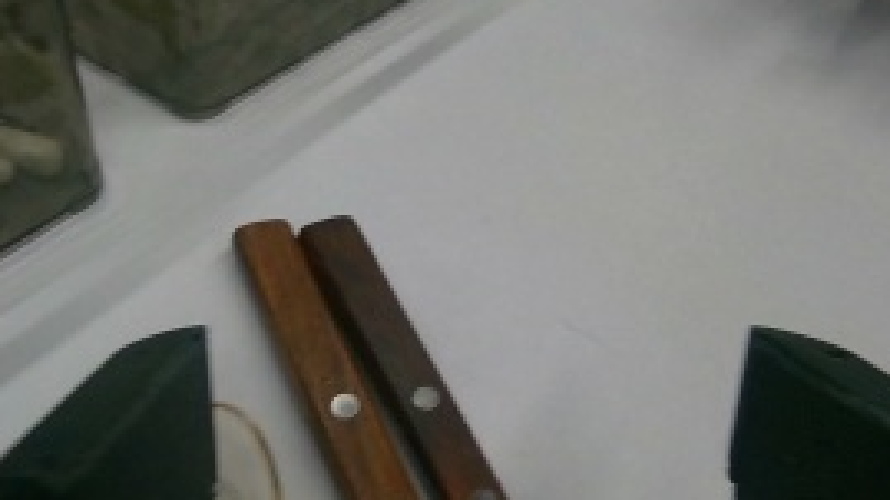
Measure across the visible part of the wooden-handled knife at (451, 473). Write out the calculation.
Real size ≈ 1.2 cm
Opposite edges: (434, 483), (483, 456)
Size in the image = √((483 − 434)² + (483 − 456)²) = 56 px
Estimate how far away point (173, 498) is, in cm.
8.4
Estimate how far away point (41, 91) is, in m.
0.168
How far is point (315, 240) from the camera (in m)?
0.185
